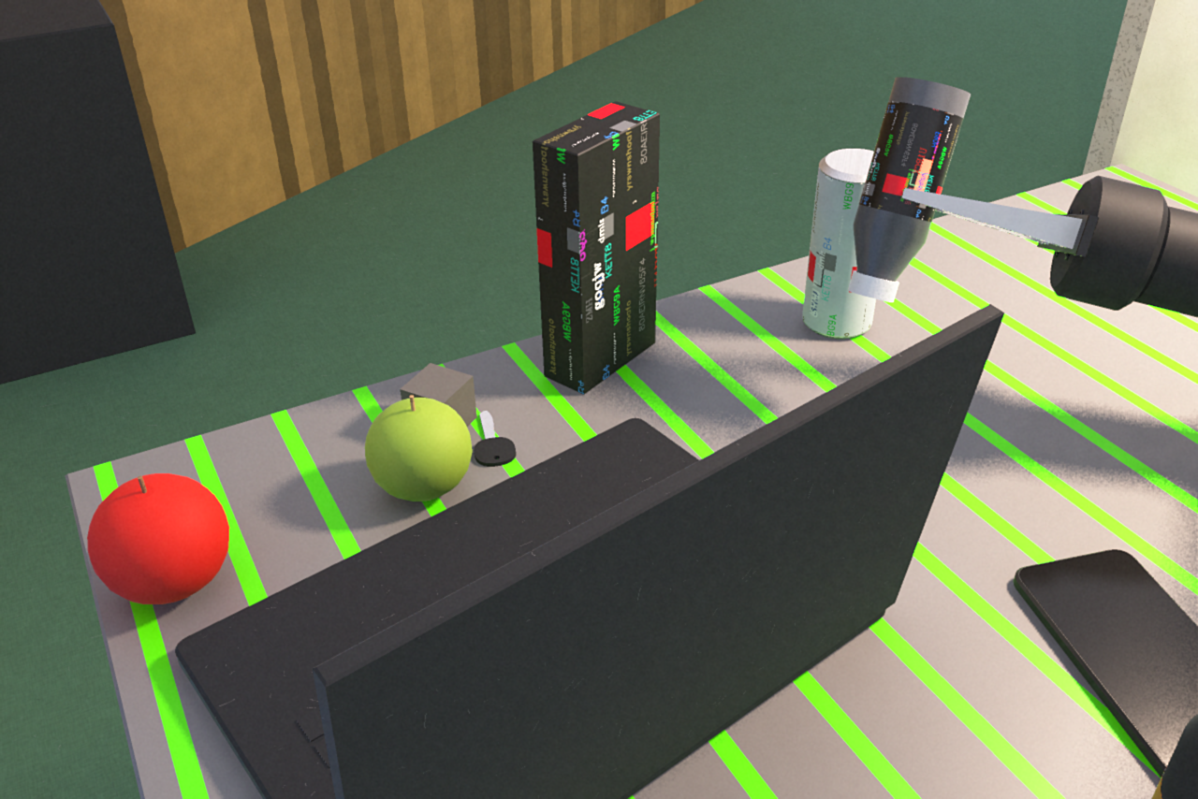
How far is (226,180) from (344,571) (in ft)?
8.70

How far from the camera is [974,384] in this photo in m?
0.50

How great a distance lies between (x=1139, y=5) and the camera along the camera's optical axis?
294.5 centimetres

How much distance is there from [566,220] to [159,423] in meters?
1.89

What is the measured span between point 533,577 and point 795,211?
9.484 ft

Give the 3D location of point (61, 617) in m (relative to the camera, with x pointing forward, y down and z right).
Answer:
(1.908, 0.374, -0.923)

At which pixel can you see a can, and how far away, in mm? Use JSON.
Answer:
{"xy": [837, 249], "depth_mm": 796}

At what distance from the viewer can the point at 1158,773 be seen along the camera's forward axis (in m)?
0.53

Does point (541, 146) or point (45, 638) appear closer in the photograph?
point (541, 146)

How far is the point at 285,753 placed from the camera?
53.0 cm

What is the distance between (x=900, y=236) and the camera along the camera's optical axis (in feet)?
2.27

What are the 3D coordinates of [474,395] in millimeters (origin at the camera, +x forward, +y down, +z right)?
(788, -3, -88)

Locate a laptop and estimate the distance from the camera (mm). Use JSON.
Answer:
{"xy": [595, 603], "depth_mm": 393}

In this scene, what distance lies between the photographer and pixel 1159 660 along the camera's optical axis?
0.57 meters

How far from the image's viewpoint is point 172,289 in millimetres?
2557

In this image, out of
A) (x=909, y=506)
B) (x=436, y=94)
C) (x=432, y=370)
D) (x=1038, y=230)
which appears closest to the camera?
(x=909, y=506)

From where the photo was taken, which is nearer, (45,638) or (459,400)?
(459,400)

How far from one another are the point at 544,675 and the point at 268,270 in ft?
8.74

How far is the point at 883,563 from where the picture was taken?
56.2cm
